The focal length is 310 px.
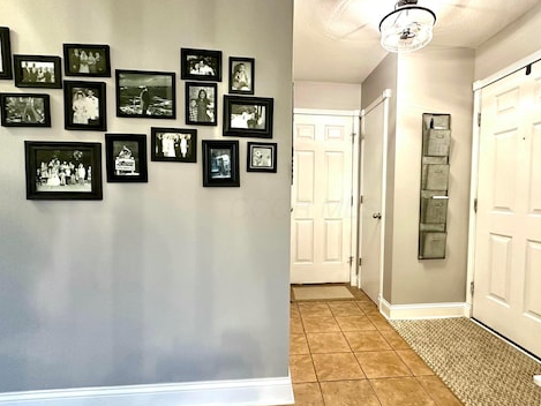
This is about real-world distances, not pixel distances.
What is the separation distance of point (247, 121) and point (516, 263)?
206cm

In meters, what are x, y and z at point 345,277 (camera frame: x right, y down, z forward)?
(0.89, 0.87, 3.52)

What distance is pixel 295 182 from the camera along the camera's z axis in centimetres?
343

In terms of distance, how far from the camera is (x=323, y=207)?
3.47 m

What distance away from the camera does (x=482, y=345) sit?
2.01 m

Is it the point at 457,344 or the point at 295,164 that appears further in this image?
the point at 295,164

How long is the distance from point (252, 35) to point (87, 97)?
0.81 meters

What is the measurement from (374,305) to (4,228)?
271cm

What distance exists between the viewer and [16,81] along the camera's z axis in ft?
4.93

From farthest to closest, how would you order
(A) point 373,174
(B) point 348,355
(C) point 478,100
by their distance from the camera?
1. (A) point 373,174
2. (C) point 478,100
3. (B) point 348,355

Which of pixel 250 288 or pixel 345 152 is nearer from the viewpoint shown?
pixel 250 288

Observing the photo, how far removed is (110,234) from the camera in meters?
1.55

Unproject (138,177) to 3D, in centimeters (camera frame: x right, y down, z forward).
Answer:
(-60, -12, 152)

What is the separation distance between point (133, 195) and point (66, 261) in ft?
1.42

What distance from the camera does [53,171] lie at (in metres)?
1.53

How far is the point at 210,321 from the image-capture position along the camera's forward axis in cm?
156

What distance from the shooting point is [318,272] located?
11.5 feet

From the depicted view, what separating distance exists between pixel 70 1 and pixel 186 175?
2.98 ft

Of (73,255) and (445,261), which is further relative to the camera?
(445,261)

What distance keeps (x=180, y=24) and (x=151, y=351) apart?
5.12 feet

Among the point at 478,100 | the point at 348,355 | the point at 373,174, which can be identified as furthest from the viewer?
the point at 373,174

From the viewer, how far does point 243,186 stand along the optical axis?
1536mm

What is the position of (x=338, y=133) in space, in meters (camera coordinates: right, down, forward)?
(0.78, -0.79, 3.41)
